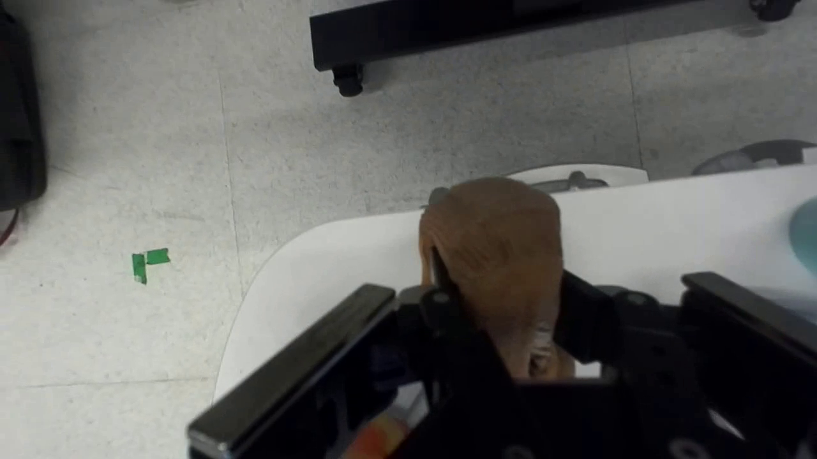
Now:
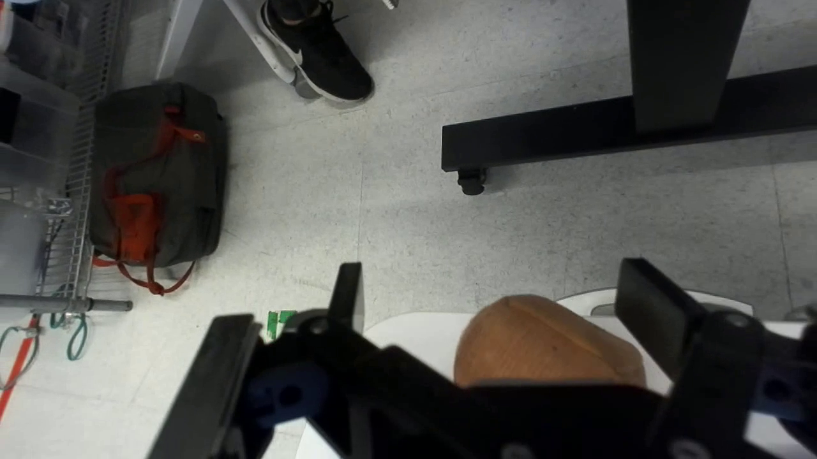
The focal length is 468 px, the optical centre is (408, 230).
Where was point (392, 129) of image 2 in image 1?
[247, 27]
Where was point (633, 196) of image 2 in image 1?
[509, 85]
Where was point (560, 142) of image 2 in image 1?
[437, 31]
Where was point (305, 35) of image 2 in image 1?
out of view
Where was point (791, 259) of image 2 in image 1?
[643, 132]
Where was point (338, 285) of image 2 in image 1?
on the gripper
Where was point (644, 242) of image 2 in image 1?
[522, 130]
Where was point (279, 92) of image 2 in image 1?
out of view
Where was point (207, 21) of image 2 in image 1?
out of view
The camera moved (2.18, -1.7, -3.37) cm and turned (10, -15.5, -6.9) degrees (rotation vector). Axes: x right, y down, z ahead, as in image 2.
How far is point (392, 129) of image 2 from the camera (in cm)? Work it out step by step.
Match in image 1: (247, 27)
Lens distortion: small
Corrected for the turn = (247, 27) rotated by (-10, 15.5, 6.9) degrees = (403, 116)
Disparity in y = 116 − 129 = -13 px
Pixels from centre = 116 − 230 = -114 px
Depth = (focal length × move down − pixels from centre × move ahead) / disparity = (468 × (-1.7) − (-114) × (-3.37)) / (-13) = (-795.6 − 384.18) / (-13) = -1179.78 / (-13) = 90.8 cm
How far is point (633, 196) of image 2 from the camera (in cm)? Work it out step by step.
Match in image 1: (509, 85)
Lens distortion: small
Corrected for the turn = (509, 85) rotated by (-10, 15.5, 6.9) degrees = (660, 182)
Disparity in x = 660 − 633 = 27 px
Pixels from centre = 660 − 408 = 252 px
Depth = (focal length × move right − pixels from centre × move ahead) / disparity = (468 × 2.18 − 252 × (-3.37)) / 27 = (1020.24 − (-849.24)) / 27 = 1869.48 / 27 = 69.2 cm
